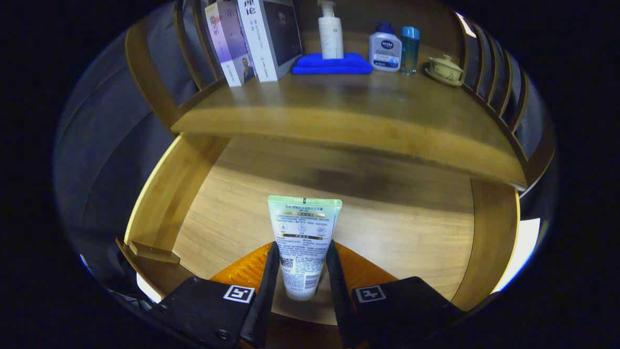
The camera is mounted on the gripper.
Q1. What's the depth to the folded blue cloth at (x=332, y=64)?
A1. That's 23.5 centimetres.

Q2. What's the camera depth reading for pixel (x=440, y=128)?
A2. 14.7 centimetres.

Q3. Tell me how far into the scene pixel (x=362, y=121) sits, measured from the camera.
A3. Maybe 15.9 centimetres.

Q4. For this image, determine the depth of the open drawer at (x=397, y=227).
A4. It's roughly 20.1 centimetres from the lens.

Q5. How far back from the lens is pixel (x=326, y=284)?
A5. That's 17.1 centimetres.

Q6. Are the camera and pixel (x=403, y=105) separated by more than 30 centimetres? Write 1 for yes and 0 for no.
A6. 0

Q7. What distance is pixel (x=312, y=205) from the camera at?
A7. It's 10.3 centimetres away.

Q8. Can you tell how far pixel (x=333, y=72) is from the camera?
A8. Roughly 24.1 centimetres.

